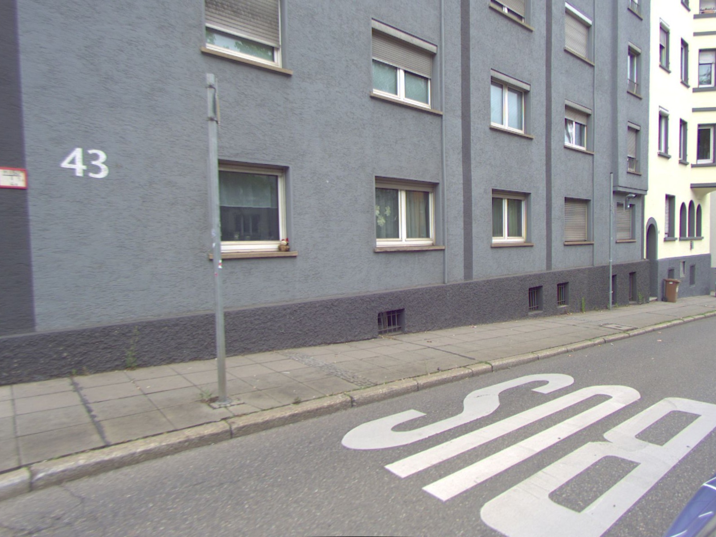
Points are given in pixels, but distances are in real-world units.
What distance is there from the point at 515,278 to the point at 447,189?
10.3ft

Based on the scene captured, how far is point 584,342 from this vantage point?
8.30m

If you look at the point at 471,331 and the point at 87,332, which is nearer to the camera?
the point at 87,332

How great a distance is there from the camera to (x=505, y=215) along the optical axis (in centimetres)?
1091

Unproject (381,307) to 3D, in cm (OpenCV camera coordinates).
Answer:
(41, 68, 796)

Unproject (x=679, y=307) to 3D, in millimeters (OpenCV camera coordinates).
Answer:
(10585, 1242, 14611)

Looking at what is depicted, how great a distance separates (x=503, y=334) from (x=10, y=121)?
7931 mm

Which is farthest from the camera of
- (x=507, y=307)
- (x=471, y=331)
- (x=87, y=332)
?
(x=507, y=307)

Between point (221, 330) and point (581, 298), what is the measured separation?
10985 mm

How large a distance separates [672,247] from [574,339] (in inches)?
552

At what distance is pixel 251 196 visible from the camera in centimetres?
679

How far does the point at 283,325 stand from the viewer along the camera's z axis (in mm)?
6662

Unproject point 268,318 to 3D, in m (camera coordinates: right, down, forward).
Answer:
(-1.31, 0.71, 6.48)

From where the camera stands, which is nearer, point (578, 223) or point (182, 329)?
point (182, 329)

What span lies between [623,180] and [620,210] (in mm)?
1011

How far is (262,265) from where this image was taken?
6495 millimetres

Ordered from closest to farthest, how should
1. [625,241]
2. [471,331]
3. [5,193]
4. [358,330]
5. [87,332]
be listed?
[5,193] < [87,332] < [358,330] < [471,331] < [625,241]

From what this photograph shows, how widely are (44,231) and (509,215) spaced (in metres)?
9.78

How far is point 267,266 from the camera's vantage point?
6.56 m

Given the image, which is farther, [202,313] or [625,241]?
[625,241]

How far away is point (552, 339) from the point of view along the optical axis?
8.18m

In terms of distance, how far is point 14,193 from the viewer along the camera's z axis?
4.65m

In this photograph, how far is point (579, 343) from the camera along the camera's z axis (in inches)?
319
